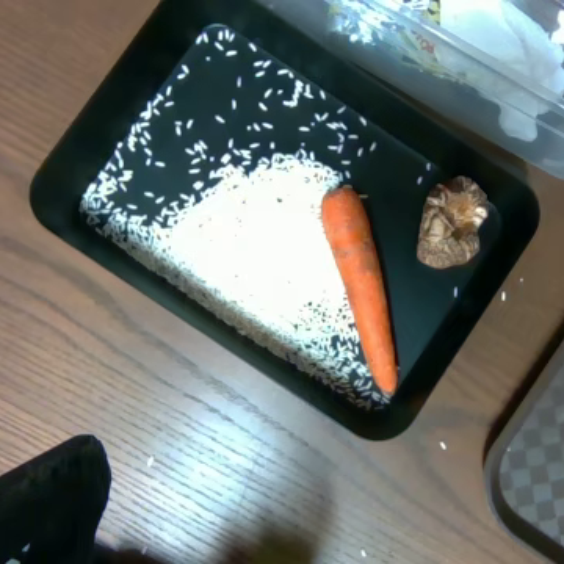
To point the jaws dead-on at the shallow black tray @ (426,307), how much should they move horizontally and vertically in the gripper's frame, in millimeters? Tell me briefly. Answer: Go 51 millimeters to the right and 95 millimeters down.
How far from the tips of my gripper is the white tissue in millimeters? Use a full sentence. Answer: The white tissue is located 327 millimeters from the end effector's fingertips.
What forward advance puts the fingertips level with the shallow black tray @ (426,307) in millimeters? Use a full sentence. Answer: Projected onto the approach axis, the distance from the fingertips to the shallow black tray comes to 233 millimeters.
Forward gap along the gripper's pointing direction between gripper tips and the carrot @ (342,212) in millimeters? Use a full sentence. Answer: The remaining forward travel before the fingers are even with the carrot is 241 millimeters.
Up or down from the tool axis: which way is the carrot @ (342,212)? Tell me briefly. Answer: You'd move down.
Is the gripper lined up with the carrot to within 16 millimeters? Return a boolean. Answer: false
